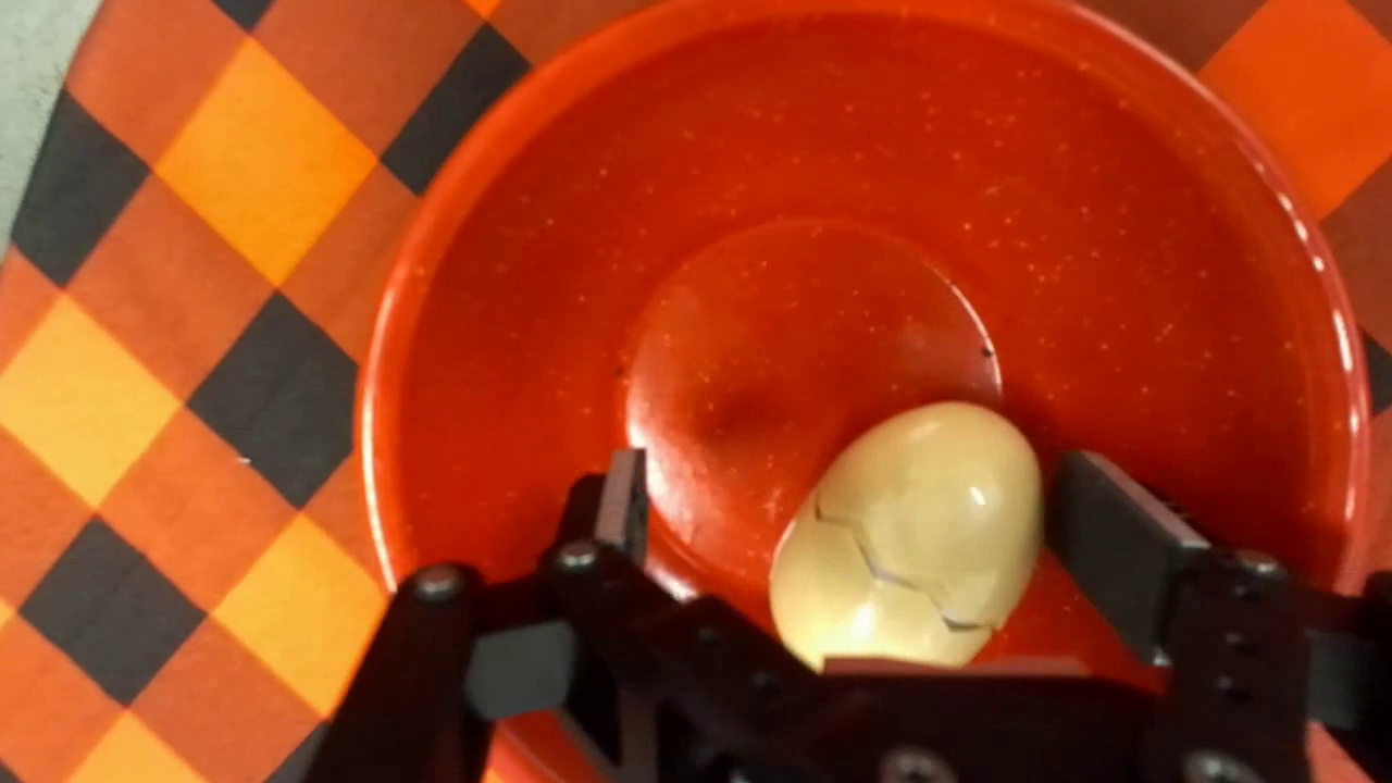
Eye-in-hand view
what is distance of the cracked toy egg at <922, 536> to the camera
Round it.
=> 6 inches
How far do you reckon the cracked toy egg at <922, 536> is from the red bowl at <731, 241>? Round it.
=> 3 inches
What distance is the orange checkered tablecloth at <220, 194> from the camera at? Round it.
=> 8 inches
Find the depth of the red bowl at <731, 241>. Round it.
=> 7 inches
